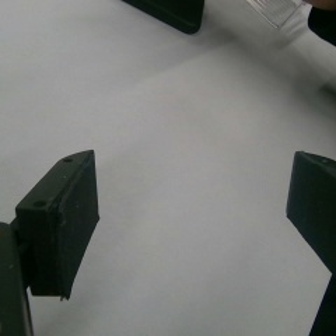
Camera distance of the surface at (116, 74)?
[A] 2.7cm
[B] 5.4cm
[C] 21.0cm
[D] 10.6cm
C
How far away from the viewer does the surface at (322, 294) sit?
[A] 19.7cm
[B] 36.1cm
A
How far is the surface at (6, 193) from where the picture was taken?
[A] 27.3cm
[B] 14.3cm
B
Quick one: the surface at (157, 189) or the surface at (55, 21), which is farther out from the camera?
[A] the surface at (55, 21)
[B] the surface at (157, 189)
A
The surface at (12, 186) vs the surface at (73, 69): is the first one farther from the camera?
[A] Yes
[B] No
B
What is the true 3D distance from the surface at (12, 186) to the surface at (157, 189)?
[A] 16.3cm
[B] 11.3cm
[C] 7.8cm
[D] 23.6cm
C
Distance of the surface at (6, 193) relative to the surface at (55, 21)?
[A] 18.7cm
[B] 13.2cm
B
